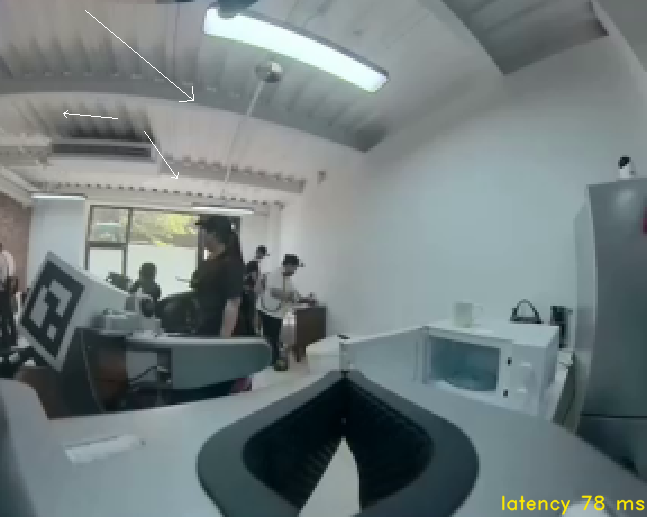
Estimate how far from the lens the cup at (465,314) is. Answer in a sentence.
The range from the camera to the cup at (465,314) is 0.73 m.

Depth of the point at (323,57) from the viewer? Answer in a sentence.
Seen from the camera, the point at (323,57) lies at a depth of 1.11 m.

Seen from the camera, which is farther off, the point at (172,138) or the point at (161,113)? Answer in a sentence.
Of the two, the point at (172,138) and the point at (161,113), the farther is the point at (172,138).

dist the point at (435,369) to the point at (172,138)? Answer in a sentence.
From the point at (435,369) to the point at (172,138) it is 3.48 m.

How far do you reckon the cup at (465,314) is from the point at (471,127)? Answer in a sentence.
From the cup at (465,314) to the point at (471,127) it is 1.53 m.

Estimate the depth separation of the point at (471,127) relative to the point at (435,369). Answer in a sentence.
Relative to the point at (435,369), the point at (471,127) is further back by 0.66 m.

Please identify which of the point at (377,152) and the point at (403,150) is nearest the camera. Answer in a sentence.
Of the point at (377,152) and the point at (403,150), the lower depth value goes to the point at (403,150).

